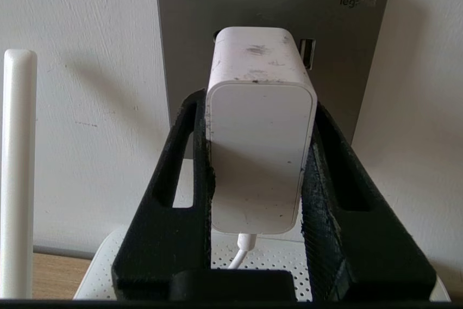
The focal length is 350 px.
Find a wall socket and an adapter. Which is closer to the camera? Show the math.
Wall socket: pixel (340, 53), depth ≈ 13.2 cm
Adapter: pixel (260, 135), depth ≈ 10.2 cm
Compare the depths: 10.2 < 13.2
Answer: adapter
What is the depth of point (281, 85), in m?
0.093
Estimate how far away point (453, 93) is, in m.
0.141
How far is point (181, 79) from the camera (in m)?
0.146
